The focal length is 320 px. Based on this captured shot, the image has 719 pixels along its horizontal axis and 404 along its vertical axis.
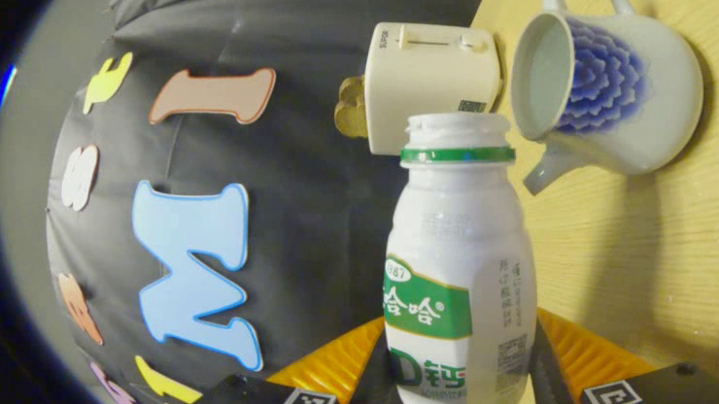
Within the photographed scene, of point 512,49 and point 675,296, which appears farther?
point 512,49

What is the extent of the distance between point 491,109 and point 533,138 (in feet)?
0.951

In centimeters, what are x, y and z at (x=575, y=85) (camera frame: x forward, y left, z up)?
(7.8, -6.8, 4.4)

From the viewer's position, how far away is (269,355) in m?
0.493

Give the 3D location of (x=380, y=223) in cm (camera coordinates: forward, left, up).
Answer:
(53.4, -3.4, -4.2)

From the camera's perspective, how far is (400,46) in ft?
1.084

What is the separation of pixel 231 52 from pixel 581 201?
782mm

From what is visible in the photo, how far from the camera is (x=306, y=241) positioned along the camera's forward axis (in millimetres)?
529

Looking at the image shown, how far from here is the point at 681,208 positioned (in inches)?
3.30

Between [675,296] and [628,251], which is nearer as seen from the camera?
[675,296]

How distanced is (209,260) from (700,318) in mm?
625

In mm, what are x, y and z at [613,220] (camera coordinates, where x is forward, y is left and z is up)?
(138, -144, -16)

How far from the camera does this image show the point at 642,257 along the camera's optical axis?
0.109 metres

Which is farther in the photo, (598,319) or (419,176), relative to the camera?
(598,319)

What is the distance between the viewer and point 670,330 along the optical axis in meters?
0.076

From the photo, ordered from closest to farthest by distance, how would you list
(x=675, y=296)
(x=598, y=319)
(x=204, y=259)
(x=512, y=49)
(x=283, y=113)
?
(x=675, y=296) < (x=598, y=319) < (x=512, y=49) < (x=204, y=259) < (x=283, y=113)

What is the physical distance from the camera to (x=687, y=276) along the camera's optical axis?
75 mm

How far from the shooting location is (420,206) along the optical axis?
94 mm

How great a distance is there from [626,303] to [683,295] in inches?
1.73

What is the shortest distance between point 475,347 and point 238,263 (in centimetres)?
50.9

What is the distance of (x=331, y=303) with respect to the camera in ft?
1.670

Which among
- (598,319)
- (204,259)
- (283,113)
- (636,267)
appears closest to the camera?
(636,267)

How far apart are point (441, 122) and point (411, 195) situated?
27 mm
